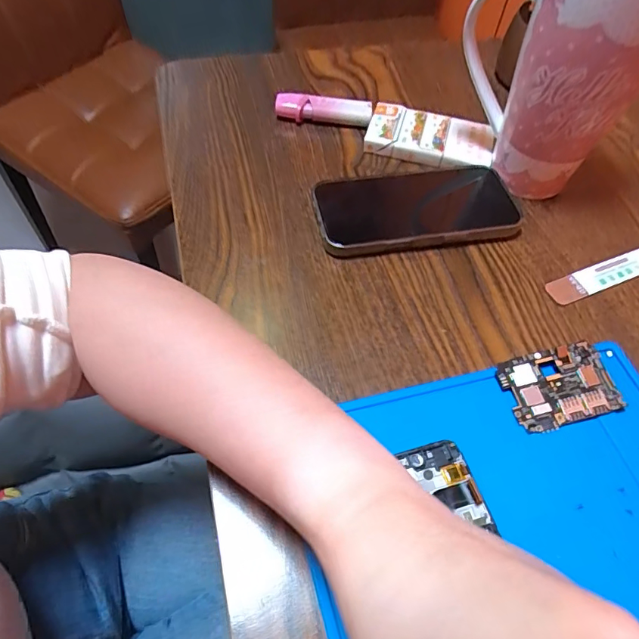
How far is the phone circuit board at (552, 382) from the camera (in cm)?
27.5
